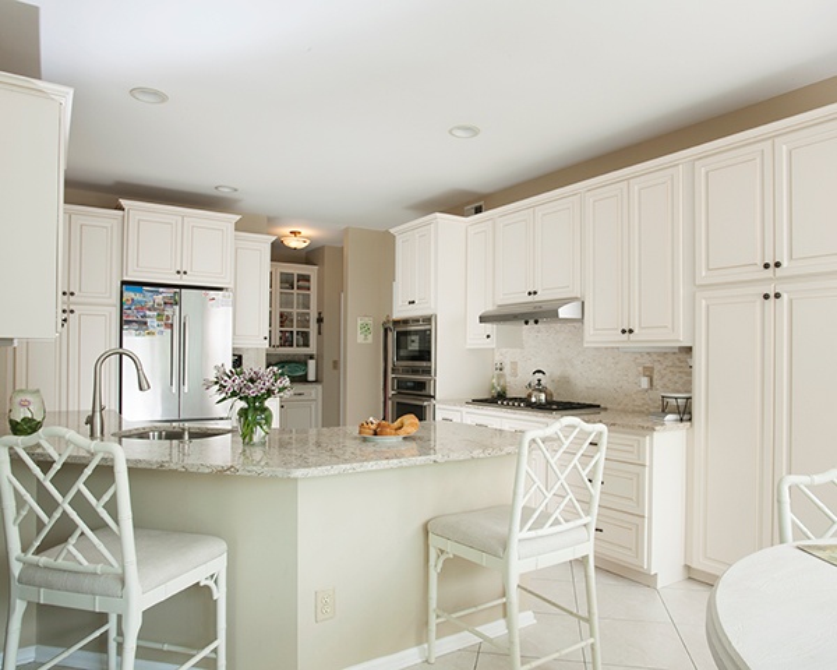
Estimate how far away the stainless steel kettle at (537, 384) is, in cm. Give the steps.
Edges: (539, 368), (539, 404)
Actual size ≈ 26.6 cm
Size in pixels = 404 - 368 = 36 px
Focal length ≈ 590 px
Distance from the camera = focal length * actual size / size in pixels = 590 * 26.6 / 36 = 435.9 cm
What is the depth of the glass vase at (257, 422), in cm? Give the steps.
Edges: (256, 401), (256, 443)
Actual size ≈ 16.7 cm
Size in pixels = 443 - 401 = 42 px
Distance from the camera = focal length * actual size / size in pixels = 590 * 16.7 / 42 = 234.6 cm
